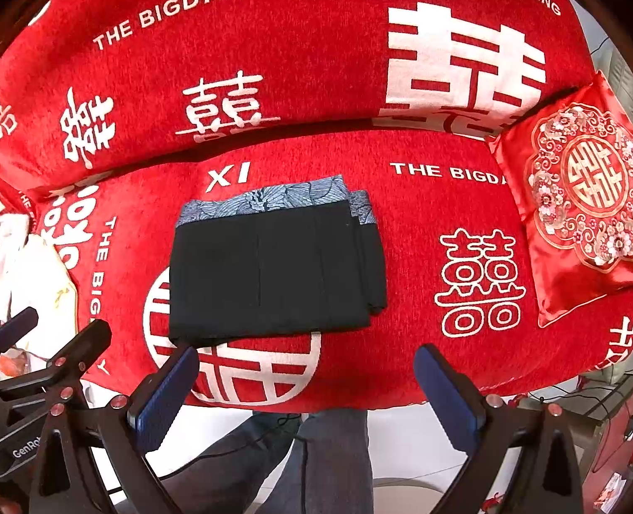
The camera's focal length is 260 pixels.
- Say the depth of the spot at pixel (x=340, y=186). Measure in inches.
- 11.6 inches.
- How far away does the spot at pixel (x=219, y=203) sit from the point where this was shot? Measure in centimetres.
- 32.0 centimetres.
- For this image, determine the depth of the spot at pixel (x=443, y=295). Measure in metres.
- It's roughly 0.322 metres from the lens.
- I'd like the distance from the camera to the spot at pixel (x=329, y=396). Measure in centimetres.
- Around 31.0 centimetres.
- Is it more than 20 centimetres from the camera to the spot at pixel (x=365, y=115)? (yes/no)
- yes
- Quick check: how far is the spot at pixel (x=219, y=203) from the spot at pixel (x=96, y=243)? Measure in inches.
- My estimate is 13.3 inches.
